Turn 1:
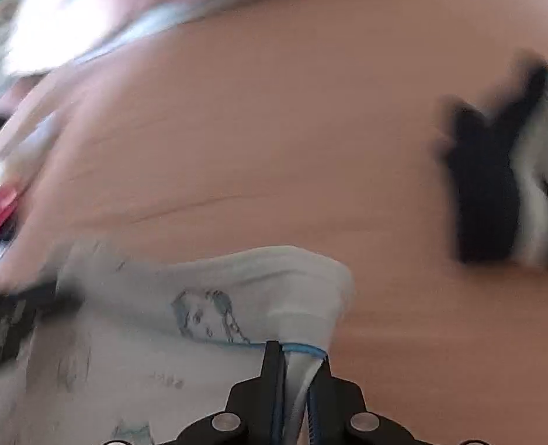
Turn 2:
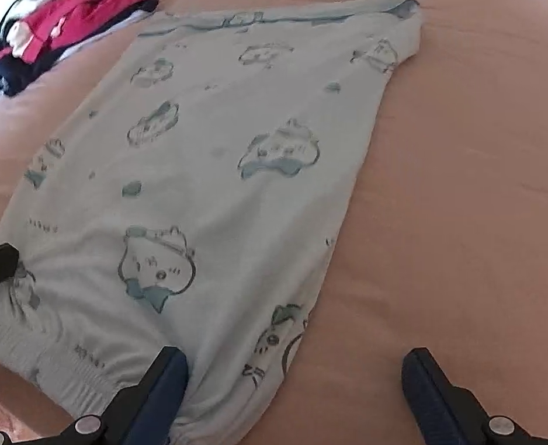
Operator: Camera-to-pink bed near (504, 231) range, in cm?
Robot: 14.5 centimetres.
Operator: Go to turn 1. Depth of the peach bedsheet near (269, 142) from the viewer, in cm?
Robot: 22.8 centimetres.
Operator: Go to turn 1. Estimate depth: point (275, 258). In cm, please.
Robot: 13.1 centimetres.
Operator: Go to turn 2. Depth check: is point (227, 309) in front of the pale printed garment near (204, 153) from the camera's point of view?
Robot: Yes.
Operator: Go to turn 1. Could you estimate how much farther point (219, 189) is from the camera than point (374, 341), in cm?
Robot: 9.1 centimetres.
